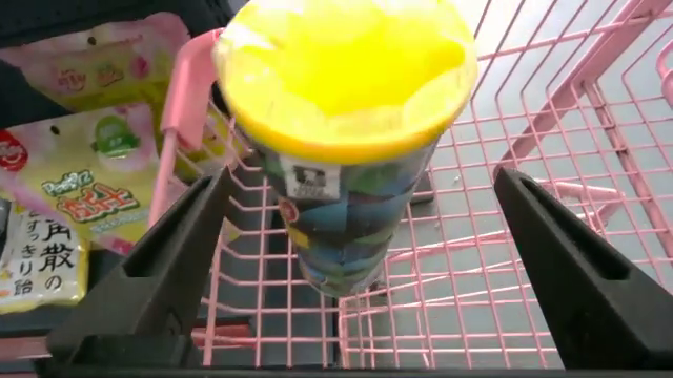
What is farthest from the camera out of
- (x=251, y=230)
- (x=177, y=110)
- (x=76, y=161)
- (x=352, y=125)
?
(x=251, y=230)

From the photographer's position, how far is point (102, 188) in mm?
285

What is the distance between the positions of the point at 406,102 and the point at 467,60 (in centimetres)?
2.0

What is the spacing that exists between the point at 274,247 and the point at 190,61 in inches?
10.70

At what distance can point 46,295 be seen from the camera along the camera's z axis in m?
0.404

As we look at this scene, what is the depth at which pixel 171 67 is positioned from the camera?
0.313 m

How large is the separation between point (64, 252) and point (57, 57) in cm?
23.4

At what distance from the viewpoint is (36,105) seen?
0.466m

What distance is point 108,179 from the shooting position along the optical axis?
0.278 metres

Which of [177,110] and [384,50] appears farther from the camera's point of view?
[177,110]

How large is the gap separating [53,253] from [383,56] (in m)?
0.495

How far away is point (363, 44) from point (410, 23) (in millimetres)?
14

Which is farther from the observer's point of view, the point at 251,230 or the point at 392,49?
the point at 251,230

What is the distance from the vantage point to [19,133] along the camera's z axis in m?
0.277

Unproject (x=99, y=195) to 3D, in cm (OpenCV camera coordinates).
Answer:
(-19.7, 0.5, 29.1)

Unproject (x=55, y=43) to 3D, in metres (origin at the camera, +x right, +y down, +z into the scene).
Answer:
(-0.244, -0.129, 0.304)

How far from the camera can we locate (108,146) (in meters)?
0.267

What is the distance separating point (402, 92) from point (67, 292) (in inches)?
18.84

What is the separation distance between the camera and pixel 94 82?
1.065ft

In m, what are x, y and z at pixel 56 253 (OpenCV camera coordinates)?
(-0.333, 0.076, 0.417)

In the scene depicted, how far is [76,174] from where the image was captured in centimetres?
28.1

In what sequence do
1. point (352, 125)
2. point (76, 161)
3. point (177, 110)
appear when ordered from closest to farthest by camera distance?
point (352, 125)
point (177, 110)
point (76, 161)

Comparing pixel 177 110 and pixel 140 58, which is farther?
pixel 140 58
